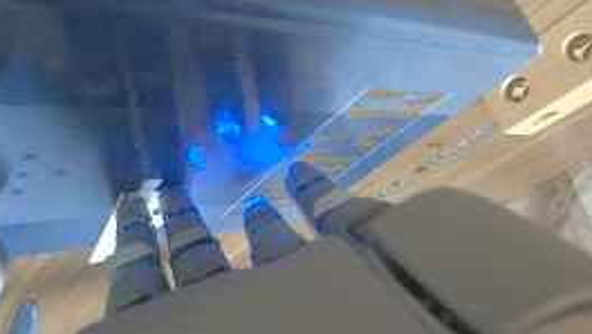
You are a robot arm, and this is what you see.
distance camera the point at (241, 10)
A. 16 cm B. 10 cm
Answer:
B.
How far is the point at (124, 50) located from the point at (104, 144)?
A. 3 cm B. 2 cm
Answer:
A.
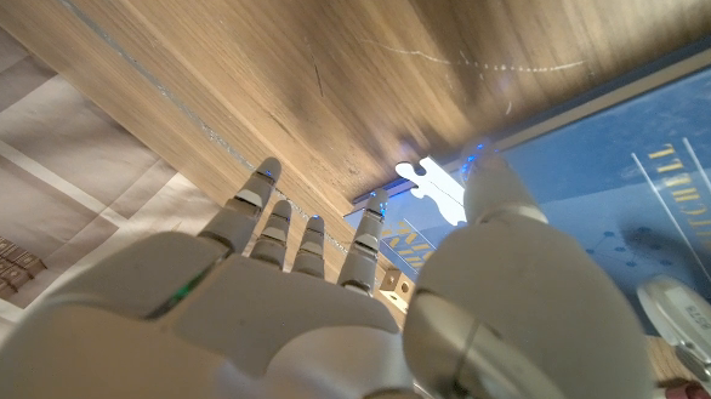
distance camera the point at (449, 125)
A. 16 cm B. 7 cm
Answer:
A.
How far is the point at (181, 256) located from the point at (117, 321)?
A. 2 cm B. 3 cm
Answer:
A.
